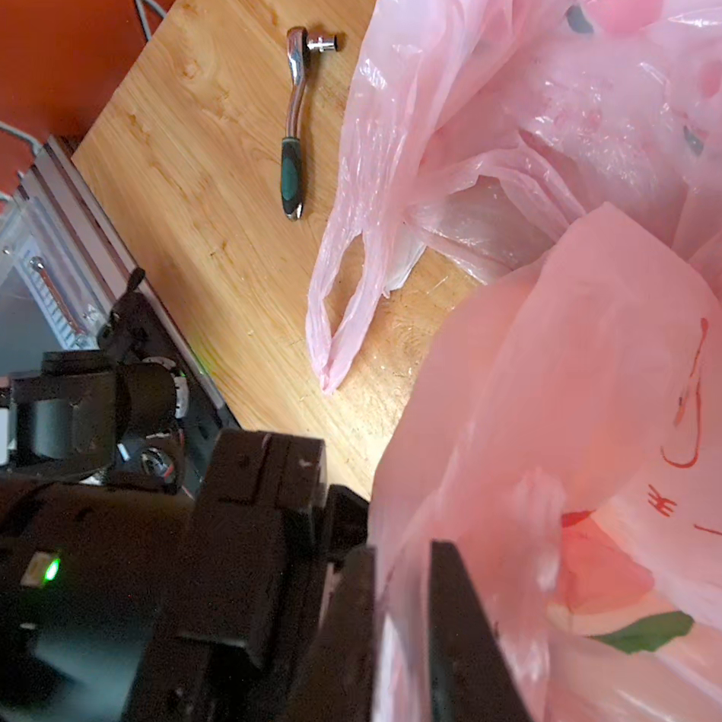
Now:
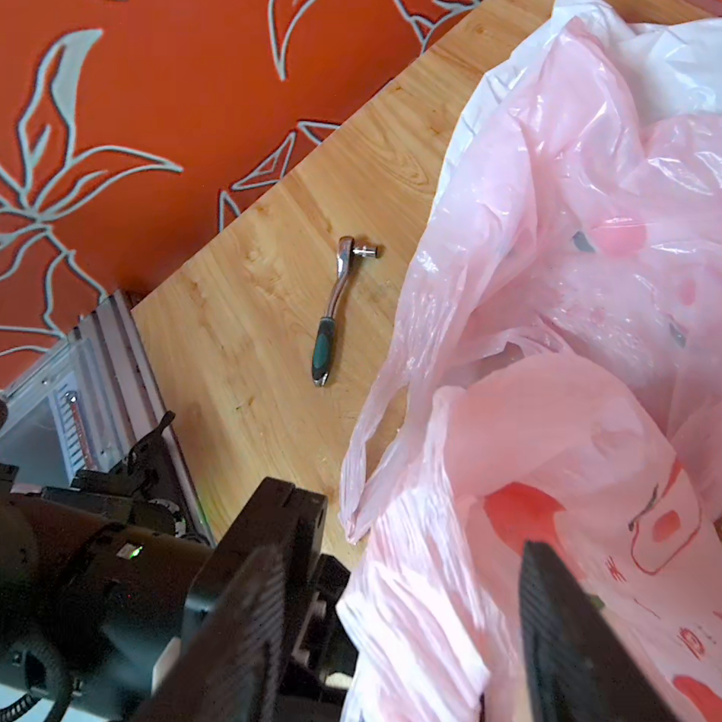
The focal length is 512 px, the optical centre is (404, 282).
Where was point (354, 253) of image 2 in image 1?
[309, 49]
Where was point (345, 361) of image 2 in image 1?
[318, 186]
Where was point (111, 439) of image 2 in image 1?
[90, 302]
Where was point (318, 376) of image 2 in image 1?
[291, 209]
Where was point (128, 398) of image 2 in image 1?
[96, 256]
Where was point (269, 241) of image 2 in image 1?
[206, 48]
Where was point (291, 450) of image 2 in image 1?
[277, 292]
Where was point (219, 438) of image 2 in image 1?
[200, 288]
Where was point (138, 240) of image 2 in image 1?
[49, 70]
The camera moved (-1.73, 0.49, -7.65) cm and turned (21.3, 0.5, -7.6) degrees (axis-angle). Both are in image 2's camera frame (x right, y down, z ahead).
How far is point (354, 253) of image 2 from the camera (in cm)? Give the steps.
In image 1: (309, 49)
Lens distortion: small, but non-square pixels can throw off triangulation
Estimated depth ≈ 55.5 cm
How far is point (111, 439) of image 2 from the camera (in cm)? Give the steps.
In image 1: (90, 302)
Lens distortion: small, but non-square pixels can throw off triangulation
Estimated depth ≈ 57.5 cm
